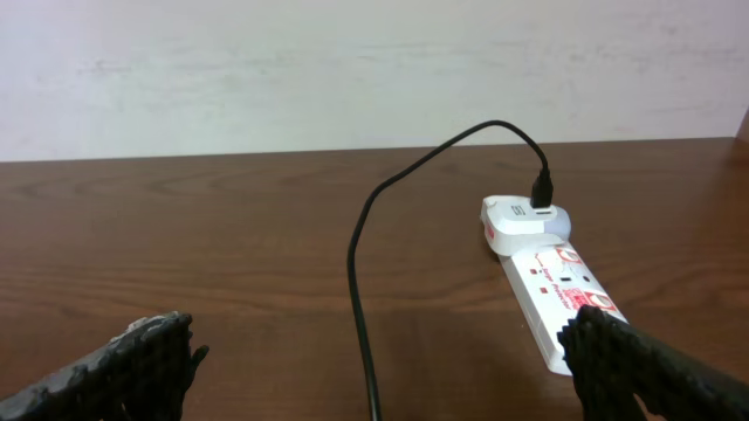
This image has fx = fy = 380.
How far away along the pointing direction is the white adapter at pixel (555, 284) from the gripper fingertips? Close to 0.175 m.
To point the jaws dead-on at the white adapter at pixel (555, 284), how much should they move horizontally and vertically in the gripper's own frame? To center the white adapter at pixel (555, 284) on the tool axis, the gripper moves 0.144 m right and 0.107 m down.
